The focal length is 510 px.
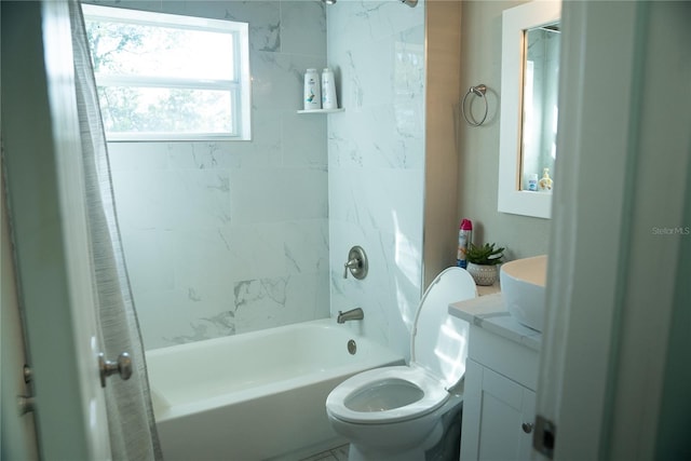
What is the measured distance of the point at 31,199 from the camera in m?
0.66

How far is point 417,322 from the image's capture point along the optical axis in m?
2.29

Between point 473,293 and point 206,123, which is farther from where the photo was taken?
point 206,123

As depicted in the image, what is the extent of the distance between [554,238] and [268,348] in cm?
255

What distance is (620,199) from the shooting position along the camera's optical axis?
0.65 metres

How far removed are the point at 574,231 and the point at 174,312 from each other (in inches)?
98.3

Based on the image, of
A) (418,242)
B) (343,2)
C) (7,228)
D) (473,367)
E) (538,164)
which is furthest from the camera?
(343,2)

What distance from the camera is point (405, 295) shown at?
2.52 metres

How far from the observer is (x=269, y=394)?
229cm

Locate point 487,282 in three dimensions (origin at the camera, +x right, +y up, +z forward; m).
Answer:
(0.58, -0.21, 2.11)

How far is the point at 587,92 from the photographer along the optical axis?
0.66 metres

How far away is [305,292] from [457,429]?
4.40ft

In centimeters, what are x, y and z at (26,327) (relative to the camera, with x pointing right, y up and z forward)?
(-44, -13, 70)

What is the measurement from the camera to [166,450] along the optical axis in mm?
2098

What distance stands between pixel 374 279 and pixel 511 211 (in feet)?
3.00

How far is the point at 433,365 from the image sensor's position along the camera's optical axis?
2184 mm

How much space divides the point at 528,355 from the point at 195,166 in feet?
6.51

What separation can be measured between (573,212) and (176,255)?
2414 millimetres

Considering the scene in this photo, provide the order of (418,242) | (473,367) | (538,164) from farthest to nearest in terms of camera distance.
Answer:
(418,242), (538,164), (473,367)

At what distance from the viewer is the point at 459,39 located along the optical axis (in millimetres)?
2303

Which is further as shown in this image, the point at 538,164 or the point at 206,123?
the point at 206,123

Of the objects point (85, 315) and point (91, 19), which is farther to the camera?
point (91, 19)

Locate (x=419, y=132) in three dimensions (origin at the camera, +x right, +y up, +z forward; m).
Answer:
(0.33, 0.44, 2.32)
